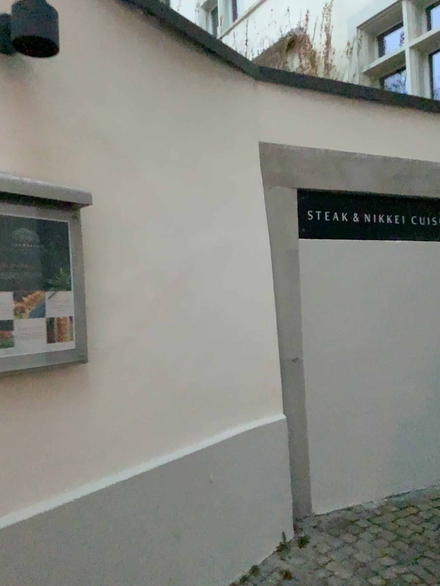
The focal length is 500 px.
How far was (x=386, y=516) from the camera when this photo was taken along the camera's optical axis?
278 cm

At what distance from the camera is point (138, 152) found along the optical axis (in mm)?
2011

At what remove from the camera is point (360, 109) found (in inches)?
121

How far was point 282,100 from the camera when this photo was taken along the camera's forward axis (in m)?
2.81

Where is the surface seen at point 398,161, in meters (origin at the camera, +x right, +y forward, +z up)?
(1.13, 3.16, 0.83)

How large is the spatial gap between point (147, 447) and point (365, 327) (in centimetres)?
165

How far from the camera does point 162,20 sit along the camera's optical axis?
2.15 m

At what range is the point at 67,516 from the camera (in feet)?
5.24

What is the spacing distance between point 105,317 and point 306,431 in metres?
1.52

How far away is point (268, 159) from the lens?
2.74m

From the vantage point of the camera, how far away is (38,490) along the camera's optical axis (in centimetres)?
155

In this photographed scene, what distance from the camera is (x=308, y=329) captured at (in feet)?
9.34

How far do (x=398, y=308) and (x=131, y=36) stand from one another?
219cm

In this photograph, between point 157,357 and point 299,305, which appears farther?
point 299,305

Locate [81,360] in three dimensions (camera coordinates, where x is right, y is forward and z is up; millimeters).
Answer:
(-459, 1664, -223)

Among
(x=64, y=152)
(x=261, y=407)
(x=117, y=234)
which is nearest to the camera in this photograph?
(x=64, y=152)

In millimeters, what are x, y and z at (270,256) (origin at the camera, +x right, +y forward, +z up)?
(274, 2693, 198)

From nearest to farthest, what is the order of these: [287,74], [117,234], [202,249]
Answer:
[117,234] < [202,249] < [287,74]

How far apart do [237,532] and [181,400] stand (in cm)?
69

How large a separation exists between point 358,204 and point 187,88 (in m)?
1.34

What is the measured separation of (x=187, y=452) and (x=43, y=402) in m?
0.72

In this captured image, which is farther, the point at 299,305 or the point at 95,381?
the point at 299,305

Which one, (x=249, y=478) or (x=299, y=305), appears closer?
(x=249, y=478)
